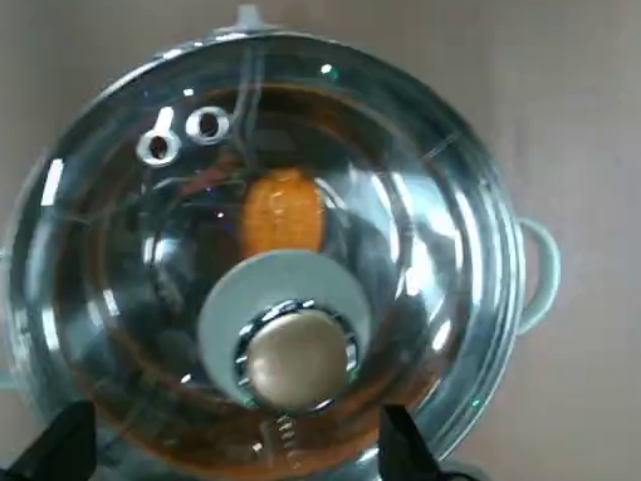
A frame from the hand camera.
**Question:** How far off is the lid from the fingertips in each gripper direction? [centimeters] Reply in plain English.
**Answer:** The hand-frame displacement from the fingertips to the lid is 6.1 centimetres right, 3.9 centimetres up and 14.0 centimetres forward.

